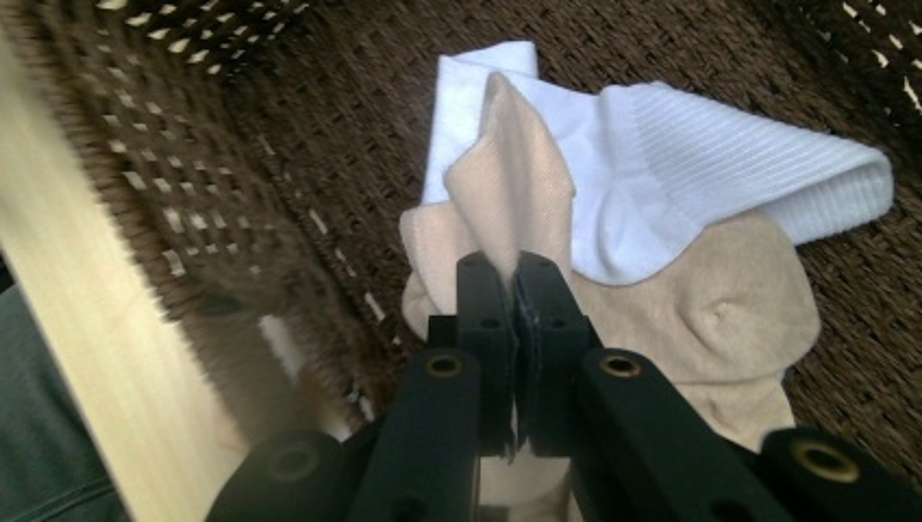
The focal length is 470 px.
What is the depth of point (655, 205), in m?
0.196
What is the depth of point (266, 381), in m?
0.140
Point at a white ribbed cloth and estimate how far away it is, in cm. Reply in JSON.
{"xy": [679, 162], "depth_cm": 19.4}
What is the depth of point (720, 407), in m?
0.181
